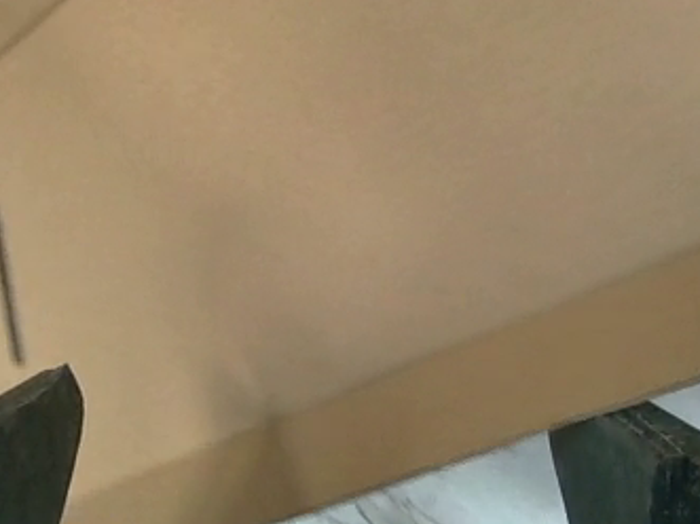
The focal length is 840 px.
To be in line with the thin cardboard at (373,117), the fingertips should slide 13 mm to the right.
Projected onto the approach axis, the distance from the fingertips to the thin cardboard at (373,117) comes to 67 mm.
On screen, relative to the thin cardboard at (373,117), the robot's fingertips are lower.
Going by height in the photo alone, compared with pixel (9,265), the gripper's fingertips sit lower.
